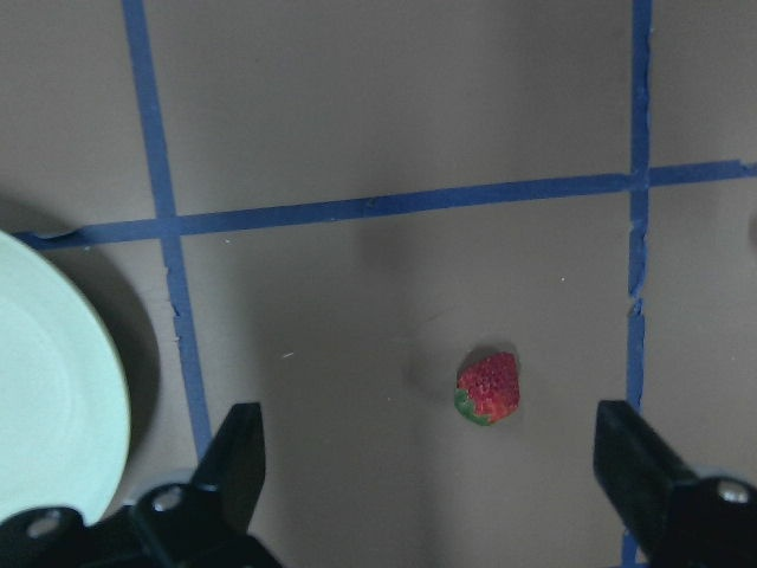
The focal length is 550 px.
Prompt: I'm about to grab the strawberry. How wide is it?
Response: 3.1cm

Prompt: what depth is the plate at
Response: 27.9cm

